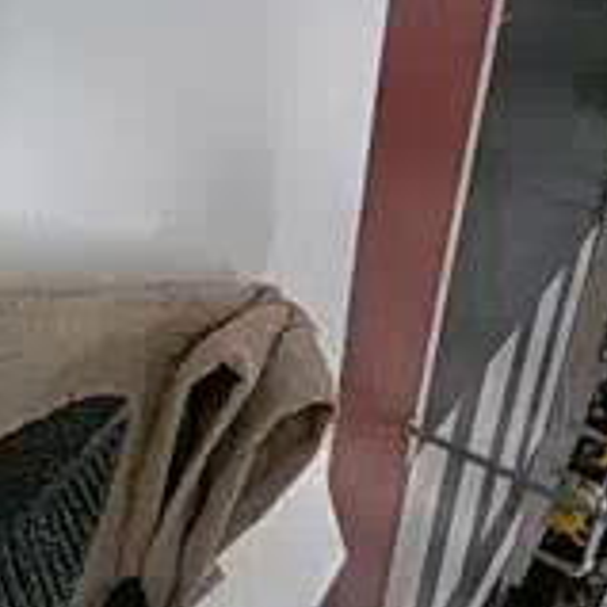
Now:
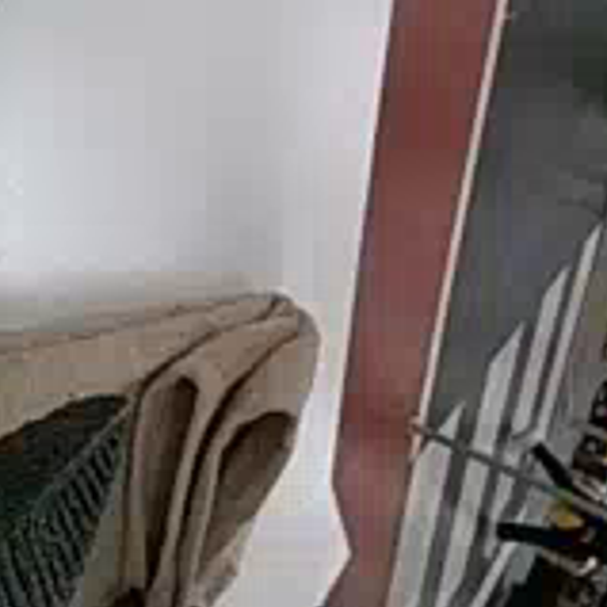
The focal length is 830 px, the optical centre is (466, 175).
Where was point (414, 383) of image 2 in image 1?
[411, 383]
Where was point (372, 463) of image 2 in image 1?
[365, 464]
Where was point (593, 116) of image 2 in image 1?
[592, 117]
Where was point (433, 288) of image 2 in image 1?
[430, 289]
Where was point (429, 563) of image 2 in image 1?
[426, 564]
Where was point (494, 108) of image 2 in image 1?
[491, 109]
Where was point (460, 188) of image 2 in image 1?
[456, 190]
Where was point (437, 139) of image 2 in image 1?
[433, 140]
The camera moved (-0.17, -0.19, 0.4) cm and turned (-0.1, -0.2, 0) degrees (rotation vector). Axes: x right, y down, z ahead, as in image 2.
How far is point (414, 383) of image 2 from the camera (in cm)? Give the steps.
In image 1: (411, 383)
Lens distortion: small
Without the rotation = (411, 383) rotated by (0.1, 0.2, 0) degrees = (414, 381)
Disparity in y = 381 - 383 = -2 px, too small to triangulate
Depth ≈ 357.6 cm
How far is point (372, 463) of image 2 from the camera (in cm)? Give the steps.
In image 1: (365, 464)
Lens distortion: small
Without the rotation = (365, 464) rotated by (0.1, 0.2, 0) degrees = (368, 462)
Disparity in x = 368 - 372 = -4 px, too small to triangulate
Depth ≈ 343.6 cm
